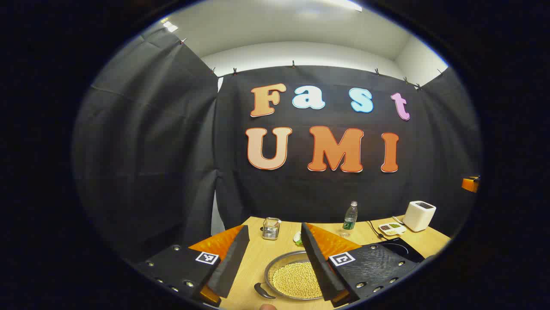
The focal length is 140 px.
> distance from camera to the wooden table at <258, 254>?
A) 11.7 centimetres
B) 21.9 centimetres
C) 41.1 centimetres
C
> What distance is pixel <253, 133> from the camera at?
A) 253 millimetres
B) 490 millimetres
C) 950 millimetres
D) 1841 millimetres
C
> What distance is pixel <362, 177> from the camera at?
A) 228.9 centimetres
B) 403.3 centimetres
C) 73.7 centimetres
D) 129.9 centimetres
C
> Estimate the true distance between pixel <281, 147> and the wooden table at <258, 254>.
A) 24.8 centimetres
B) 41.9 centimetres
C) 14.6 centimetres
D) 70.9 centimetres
D
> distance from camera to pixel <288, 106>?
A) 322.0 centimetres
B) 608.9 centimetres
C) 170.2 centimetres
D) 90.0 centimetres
D
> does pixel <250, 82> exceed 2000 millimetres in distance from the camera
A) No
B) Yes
A
